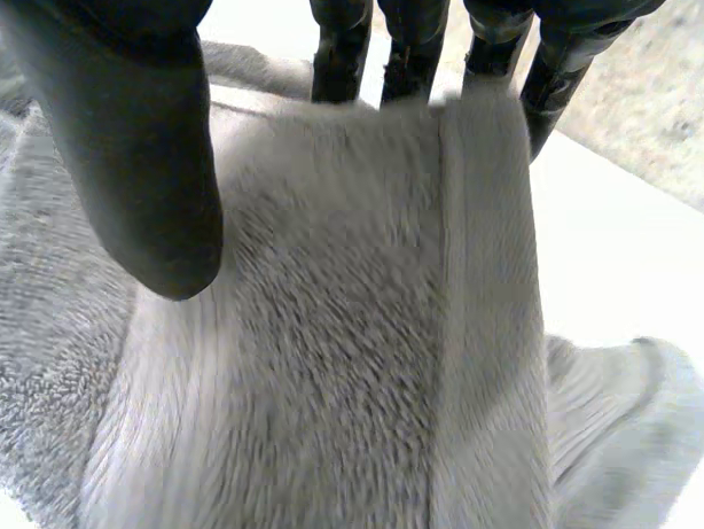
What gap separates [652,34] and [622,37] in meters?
0.033

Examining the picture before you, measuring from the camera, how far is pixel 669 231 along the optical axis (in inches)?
19.69

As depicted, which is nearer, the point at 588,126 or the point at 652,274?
the point at 652,274

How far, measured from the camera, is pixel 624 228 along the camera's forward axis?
18.85 inches

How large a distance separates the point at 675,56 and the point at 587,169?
158 mm

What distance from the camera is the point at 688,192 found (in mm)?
567

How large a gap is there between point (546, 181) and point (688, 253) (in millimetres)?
160

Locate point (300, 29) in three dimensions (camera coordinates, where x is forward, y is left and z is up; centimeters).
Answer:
(62.1, 7.1, 32.7)

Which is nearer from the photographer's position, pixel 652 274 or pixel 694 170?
pixel 652 274

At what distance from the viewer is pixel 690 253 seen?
18.77 inches

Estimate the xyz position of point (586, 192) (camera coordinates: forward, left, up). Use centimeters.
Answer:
(51.9, -26.8, 8.3)

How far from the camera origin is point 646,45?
1.807 feet

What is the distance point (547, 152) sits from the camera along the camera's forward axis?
0.568m

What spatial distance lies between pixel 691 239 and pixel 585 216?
13.3cm

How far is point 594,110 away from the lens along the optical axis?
608mm

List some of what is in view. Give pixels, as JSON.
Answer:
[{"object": "towel", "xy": [325, 370]}]

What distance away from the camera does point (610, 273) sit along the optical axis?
42.7 centimetres
